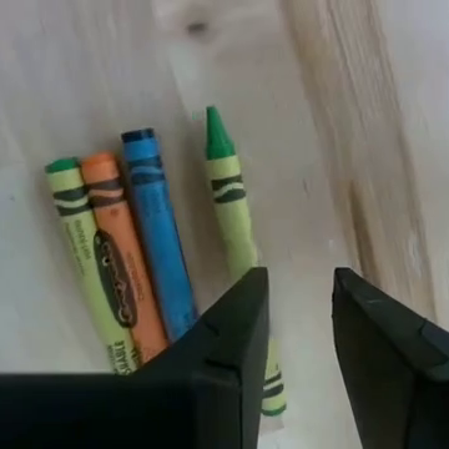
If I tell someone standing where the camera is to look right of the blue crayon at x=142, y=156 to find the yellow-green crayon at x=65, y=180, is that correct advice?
no
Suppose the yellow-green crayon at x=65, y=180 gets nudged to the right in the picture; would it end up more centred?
yes
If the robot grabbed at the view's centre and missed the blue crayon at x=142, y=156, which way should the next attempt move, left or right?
left
